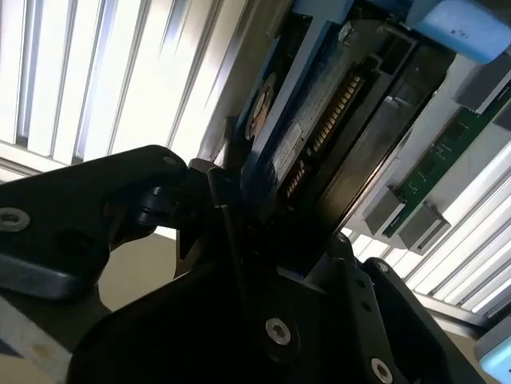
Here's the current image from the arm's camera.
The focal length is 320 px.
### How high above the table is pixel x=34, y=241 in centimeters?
approximately 17.2 cm

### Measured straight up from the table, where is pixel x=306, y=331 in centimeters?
approximately 17.2 cm

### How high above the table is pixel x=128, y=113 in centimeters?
approximately 0.0 cm

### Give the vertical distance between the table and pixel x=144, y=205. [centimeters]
approximately 14.0 cm

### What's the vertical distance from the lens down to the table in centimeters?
approximately 22.0 cm

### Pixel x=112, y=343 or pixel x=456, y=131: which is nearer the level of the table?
pixel x=456, y=131

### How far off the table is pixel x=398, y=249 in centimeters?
approximately 0.0 cm

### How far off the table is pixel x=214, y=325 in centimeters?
approximately 17.7 cm

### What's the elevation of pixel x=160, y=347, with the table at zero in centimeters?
approximately 18.5 cm

